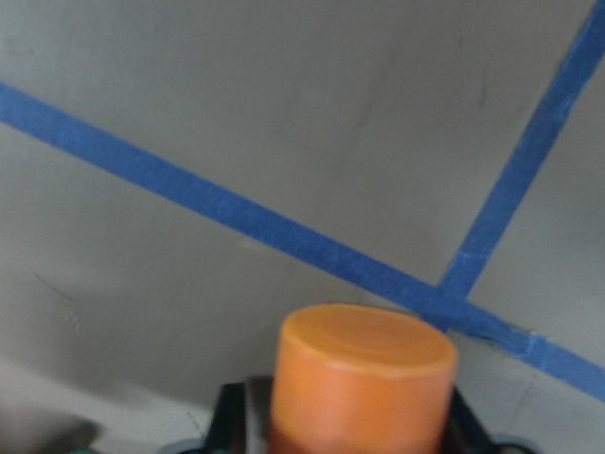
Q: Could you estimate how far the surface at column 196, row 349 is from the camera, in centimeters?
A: 15 cm
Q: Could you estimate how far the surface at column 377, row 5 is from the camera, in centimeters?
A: 14 cm
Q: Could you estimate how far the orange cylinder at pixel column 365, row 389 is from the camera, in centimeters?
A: 11 cm
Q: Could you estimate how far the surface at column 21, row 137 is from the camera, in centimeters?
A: 14 cm
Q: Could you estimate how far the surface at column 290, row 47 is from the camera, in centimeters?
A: 14 cm
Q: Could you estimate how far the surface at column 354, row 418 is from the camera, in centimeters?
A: 11 cm
